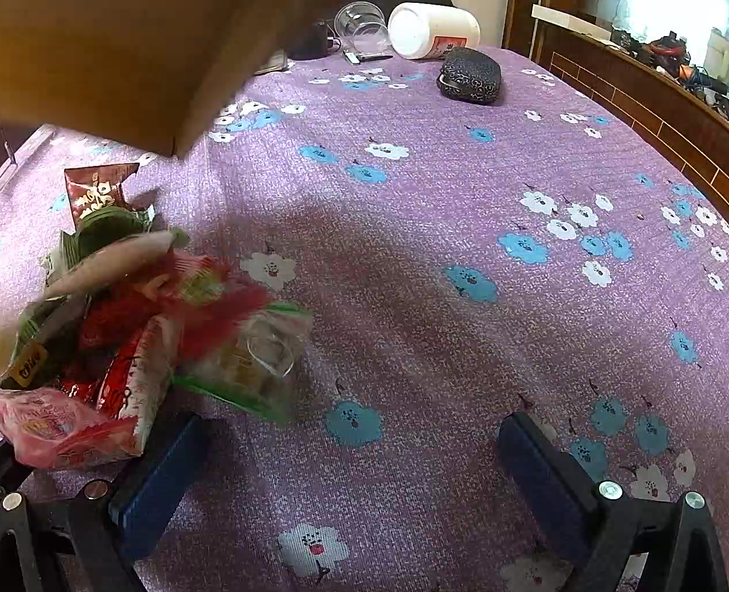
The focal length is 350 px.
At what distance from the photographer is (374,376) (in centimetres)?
12.3

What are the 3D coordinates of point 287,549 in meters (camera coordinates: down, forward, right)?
(0.077, 0.084, -0.023)

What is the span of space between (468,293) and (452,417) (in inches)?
2.22

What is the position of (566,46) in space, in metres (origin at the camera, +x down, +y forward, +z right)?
(-0.891, 0.854, 0.717)

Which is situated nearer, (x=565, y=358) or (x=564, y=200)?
(x=565, y=358)

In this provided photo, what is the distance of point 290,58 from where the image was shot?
40.4 cm

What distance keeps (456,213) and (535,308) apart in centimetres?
6.8

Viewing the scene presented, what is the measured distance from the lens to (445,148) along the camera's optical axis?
0.750 feet

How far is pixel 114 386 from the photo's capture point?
0.310 feet

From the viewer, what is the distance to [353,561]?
0.08m

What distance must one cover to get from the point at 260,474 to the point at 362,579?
1.85 inches

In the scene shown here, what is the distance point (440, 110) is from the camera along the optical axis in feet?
0.90

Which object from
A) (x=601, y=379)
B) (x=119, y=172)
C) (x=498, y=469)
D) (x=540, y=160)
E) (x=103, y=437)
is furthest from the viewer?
(x=540, y=160)

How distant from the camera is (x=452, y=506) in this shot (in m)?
0.09

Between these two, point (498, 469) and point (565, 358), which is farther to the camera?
point (565, 358)

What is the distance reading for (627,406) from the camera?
0.11m

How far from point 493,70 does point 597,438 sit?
13.91 inches

